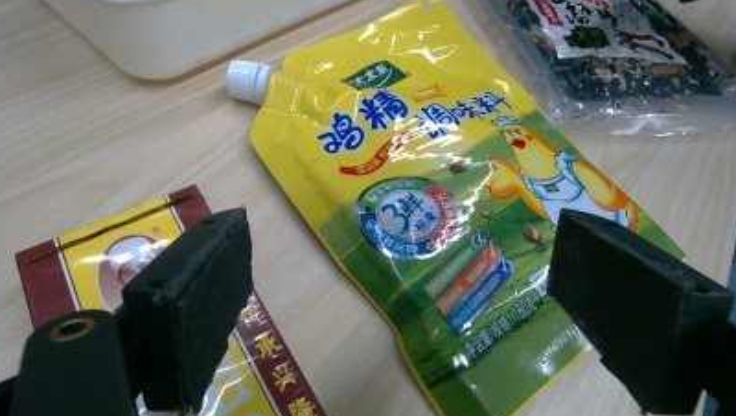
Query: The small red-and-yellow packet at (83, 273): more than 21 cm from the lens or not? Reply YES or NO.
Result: NO
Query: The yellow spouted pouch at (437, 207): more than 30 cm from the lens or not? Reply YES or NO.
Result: NO
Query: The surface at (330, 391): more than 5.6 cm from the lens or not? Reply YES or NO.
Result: YES
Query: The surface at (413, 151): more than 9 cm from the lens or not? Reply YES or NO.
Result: YES
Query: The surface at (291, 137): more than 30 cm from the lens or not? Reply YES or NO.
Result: NO
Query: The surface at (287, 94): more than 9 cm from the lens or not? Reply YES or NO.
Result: YES
